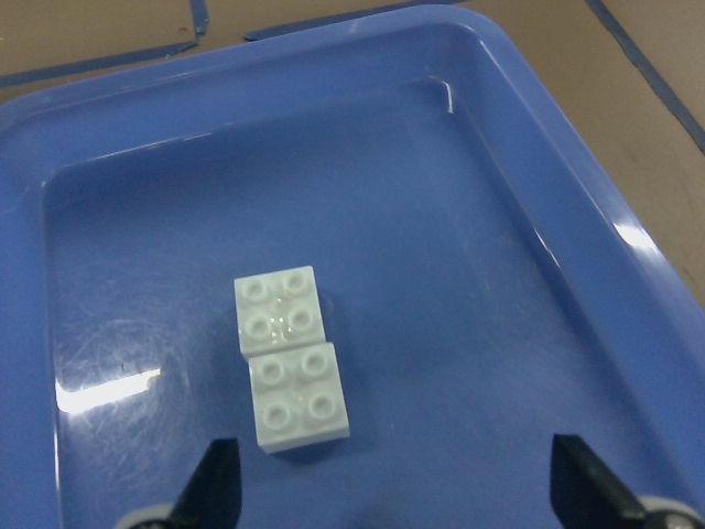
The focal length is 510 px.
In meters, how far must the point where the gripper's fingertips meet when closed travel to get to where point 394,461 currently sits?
0.033

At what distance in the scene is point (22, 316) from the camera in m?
0.211

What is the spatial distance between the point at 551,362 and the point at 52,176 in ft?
0.818

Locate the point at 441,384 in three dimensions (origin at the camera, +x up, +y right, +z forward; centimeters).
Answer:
(-4.7, 3.4, 20.3)

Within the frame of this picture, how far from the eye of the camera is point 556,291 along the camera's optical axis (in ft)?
0.725

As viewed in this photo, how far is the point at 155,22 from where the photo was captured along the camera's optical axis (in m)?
0.314

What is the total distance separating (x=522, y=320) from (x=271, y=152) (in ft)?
0.480

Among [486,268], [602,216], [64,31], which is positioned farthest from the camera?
[64,31]

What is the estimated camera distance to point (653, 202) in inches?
9.64

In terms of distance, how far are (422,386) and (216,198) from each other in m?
0.131

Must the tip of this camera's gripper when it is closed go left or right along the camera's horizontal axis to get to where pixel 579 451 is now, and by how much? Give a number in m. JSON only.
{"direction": "right", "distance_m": 0.046}

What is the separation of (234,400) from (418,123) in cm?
16.5

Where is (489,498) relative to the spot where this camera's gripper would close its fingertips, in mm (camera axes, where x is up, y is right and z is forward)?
(-26, 36, 23)

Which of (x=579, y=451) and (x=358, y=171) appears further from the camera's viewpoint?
(x=358, y=171)

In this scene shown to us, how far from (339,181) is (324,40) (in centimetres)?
7.3

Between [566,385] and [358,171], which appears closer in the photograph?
[566,385]

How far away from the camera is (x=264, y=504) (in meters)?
0.183

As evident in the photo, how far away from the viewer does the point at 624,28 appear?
30.7 cm

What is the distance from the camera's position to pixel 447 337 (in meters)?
0.212

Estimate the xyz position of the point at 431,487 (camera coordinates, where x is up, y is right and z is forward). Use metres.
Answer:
(-0.081, 0.028, 0.185)

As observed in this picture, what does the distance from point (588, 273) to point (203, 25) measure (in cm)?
26.1

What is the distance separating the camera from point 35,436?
0.191m

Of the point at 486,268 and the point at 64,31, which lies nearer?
the point at 486,268

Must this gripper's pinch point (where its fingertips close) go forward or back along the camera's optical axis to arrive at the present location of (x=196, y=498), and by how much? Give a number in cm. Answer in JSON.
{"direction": "back", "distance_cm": 4.6}

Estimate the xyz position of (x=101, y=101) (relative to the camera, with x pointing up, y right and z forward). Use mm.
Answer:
(77, -120, 243)

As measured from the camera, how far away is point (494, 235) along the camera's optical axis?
235 mm

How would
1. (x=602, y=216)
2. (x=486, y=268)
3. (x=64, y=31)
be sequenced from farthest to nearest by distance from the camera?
(x=64, y=31) → (x=486, y=268) → (x=602, y=216)
